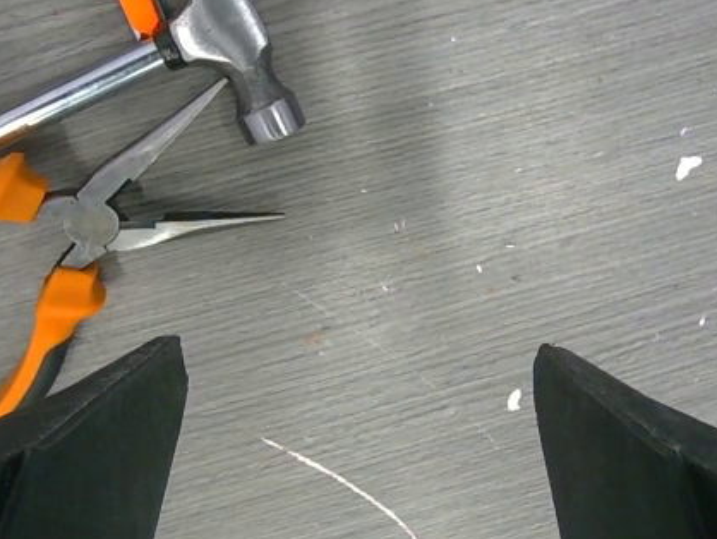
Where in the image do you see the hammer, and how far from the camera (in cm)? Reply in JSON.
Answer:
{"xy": [222, 35], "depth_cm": 19.1}

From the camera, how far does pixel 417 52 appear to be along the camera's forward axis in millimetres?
214

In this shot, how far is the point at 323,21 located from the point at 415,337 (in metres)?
0.113

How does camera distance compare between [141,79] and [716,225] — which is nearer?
[141,79]

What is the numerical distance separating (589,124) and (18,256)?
0.195 meters

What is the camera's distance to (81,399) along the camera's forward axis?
0.105 meters

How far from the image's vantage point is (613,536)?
100 millimetres

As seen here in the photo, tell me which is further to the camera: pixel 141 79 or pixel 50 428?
pixel 141 79

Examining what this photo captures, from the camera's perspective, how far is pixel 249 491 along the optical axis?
25.8 centimetres

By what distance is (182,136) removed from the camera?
21.4cm

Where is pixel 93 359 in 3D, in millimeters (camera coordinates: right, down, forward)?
(-92, 31, 233)

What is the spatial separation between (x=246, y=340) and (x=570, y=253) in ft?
0.396

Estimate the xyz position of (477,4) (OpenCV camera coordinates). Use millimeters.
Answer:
(38, -84, 212)

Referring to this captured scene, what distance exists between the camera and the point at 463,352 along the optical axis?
250 mm

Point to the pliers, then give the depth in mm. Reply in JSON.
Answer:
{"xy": [76, 224], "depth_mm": 200}

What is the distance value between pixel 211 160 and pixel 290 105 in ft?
0.111

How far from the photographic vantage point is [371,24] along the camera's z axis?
0.689ft

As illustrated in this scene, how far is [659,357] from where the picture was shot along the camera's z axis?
26.2 centimetres

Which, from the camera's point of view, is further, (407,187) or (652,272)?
(652,272)
